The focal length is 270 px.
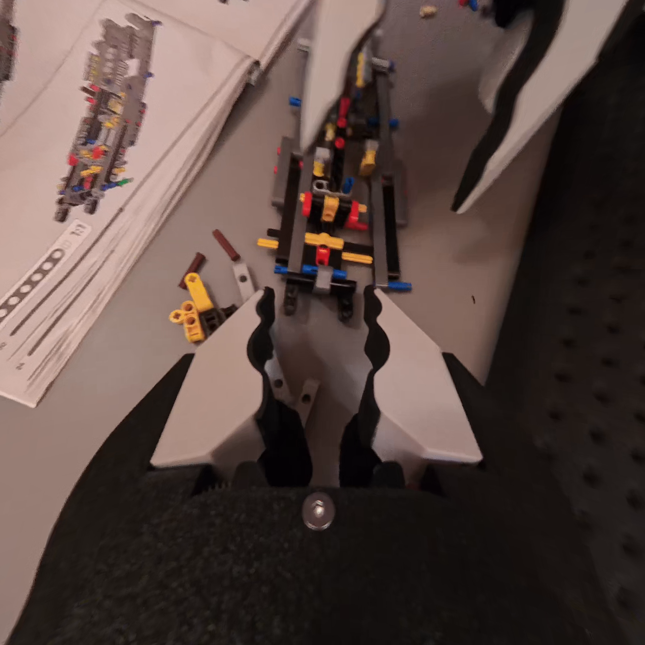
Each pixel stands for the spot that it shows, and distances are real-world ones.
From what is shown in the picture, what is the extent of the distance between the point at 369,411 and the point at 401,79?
0.280 metres

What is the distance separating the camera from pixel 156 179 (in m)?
0.172

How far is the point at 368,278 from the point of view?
17.6cm

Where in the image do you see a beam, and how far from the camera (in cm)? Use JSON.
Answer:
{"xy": [241, 275], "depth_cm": 16.0}

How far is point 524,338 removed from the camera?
6.21 inches

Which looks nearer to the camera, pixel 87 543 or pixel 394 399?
pixel 87 543

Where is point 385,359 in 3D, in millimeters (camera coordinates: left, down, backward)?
(-22, 13, -93)

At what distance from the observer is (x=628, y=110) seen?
21.3 cm

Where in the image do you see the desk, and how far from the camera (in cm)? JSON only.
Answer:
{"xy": [157, 349], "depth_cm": 15.1}

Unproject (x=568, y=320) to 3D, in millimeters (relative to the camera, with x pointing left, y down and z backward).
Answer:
(-143, -1, -157)

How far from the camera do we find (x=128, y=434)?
0.219ft

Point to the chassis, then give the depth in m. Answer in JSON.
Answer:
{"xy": [335, 223], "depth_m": 0.173}

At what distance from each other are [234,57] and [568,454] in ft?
1.061

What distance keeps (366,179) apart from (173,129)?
13.5 centimetres

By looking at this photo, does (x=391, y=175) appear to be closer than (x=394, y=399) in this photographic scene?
No

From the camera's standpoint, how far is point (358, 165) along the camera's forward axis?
199mm

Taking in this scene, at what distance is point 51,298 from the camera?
15.1cm

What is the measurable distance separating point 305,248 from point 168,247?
0.085 m

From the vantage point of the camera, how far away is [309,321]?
0.164 metres
